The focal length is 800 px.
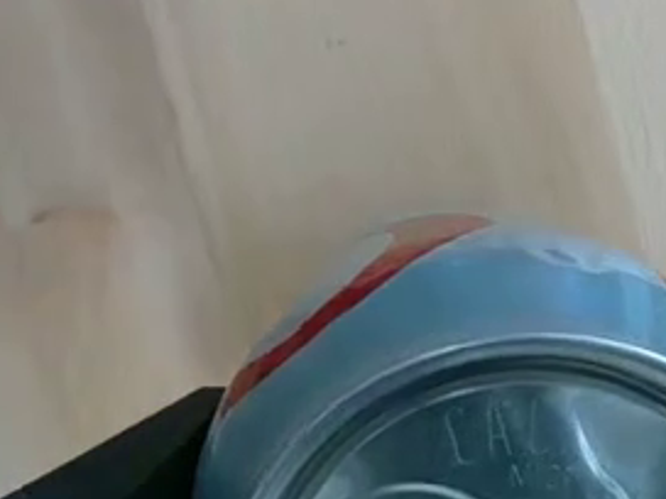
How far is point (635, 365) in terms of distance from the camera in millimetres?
72

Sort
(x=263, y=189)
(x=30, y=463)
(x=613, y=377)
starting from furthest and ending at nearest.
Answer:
(x=30, y=463), (x=263, y=189), (x=613, y=377)

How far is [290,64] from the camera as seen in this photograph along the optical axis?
0.659 ft

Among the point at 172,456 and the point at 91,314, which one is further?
the point at 91,314

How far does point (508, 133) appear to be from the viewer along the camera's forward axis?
0.204 meters

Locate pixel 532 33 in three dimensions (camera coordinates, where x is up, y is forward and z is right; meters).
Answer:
(0.056, 0.205, 0.052)

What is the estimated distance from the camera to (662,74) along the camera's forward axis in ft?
0.676

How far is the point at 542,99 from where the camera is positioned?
0.671ft

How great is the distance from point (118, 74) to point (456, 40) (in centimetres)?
18.6

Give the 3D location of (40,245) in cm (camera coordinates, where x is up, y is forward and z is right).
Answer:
(0.1, 34.2, -11.8)

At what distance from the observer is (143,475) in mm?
80

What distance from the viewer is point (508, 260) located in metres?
0.083

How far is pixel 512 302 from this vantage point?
0.253 feet

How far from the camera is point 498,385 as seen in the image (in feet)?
0.240

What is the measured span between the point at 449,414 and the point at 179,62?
147mm

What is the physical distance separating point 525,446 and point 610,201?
0.146 metres

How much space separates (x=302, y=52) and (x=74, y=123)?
0.567ft

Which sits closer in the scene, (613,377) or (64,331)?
(613,377)

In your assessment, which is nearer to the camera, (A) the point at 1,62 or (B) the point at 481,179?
(B) the point at 481,179

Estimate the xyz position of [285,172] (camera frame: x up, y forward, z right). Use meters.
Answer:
(0.019, 0.200, -0.011)

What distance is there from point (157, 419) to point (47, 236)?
26.5cm

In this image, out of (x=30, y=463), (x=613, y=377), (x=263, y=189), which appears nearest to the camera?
(x=613, y=377)
